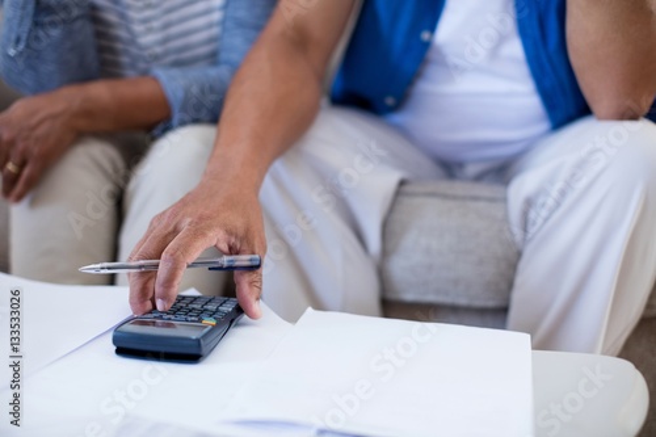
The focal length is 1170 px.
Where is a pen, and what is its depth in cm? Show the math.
Position in the image: (196, 264)
Endpoints: (80, 269), (261, 261)
Apparent size = √((261 - 80)² + (269 - 261)²) = 181 px
Real size ≈ 15.6 cm
Distance = focal length · real size / apparent size = 1170 · 15.6 / 181 = 100.8 cm
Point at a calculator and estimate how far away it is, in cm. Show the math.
Position in the image: (177, 330)
Endpoints: (114, 345), (243, 311)
Apparent size = √((243 - 114)² + (345 - 311)²) = 133 px
Real size ≈ 10.4 cm
Distance = focal length · real size / apparent size = 1170 · 10.4 / 133 = 91.5 cm
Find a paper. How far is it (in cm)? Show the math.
Position in the image: (392, 378)
Endpoints: (253, 378), (532, 383)
Apparent size = √((532 - 253)² + (383 - 378)²) = 279 px
Real size ≈ 21.0 cm
Distance = focal length · real size / apparent size = 1170 · 21.0 / 279 = 88.1 cm
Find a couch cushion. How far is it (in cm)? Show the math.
Position in the image: (449, 246)
Endpoints: (385, 231), (517, 260)
Apparent size = √((517 - 385)² + (260 - 231)²) = 135 px
Real size ≈ 14.5 cm
Distance = focal length · real size / apparent size = 1170 · 14.5 / 135 = 125.7 cm
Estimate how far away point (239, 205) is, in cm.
108.3
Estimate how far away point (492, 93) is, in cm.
135.8
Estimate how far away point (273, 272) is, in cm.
123.1
